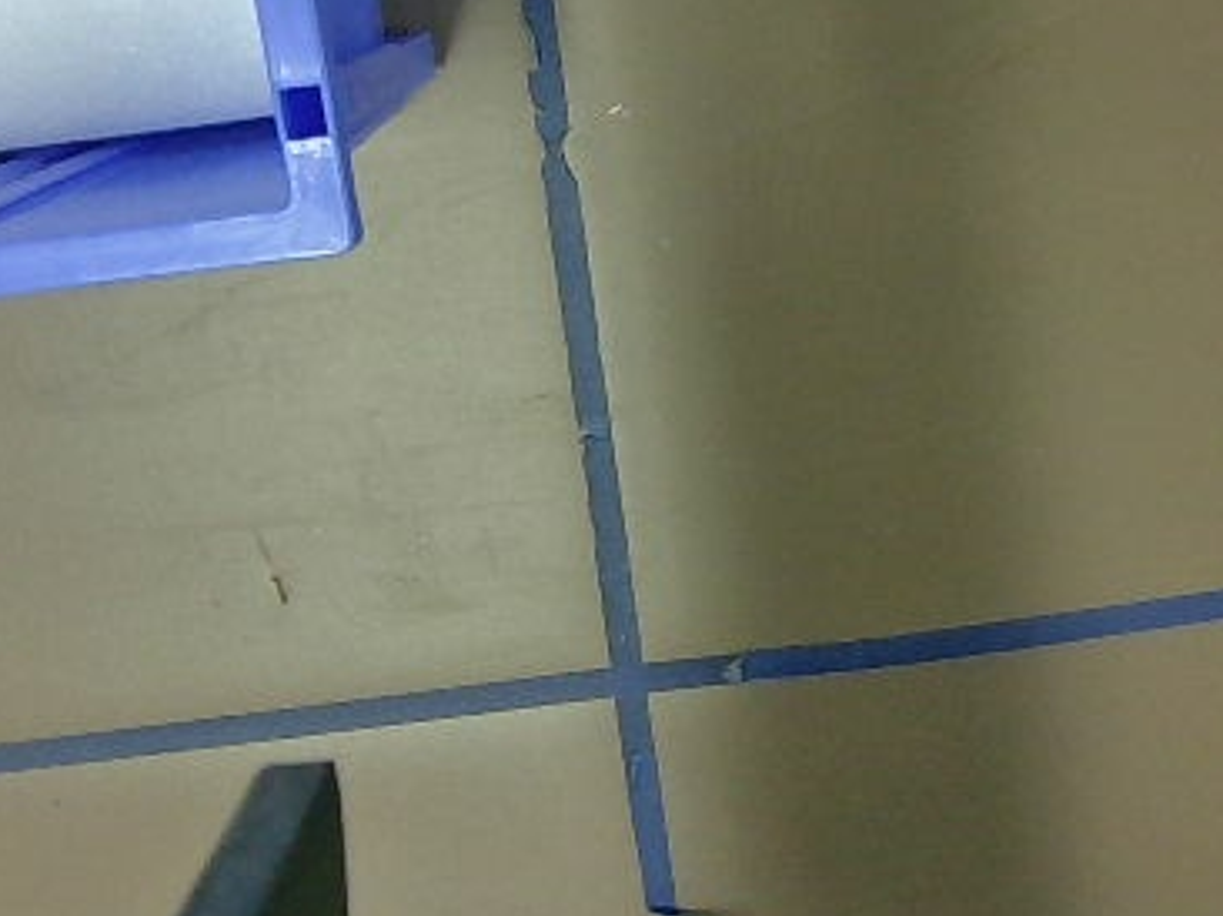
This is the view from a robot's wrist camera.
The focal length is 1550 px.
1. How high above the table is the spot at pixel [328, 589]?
Relative to the table, the height of the spot at pixel [328, 589] is 0 inches.
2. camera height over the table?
The lens's height over the table is 17 inches.
